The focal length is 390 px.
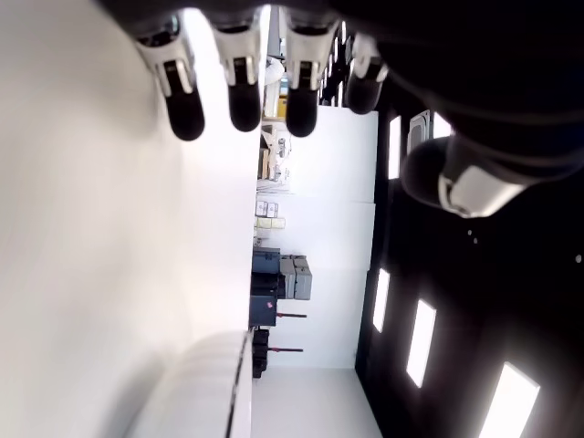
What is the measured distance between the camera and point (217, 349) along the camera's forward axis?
0.346ft

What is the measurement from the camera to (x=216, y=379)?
0.294ft

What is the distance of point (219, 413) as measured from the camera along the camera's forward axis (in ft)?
0.247

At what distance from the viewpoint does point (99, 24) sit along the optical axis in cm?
6.8

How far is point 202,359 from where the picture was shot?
9.9cm

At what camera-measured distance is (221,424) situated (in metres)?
0.071

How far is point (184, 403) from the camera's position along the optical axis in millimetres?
81
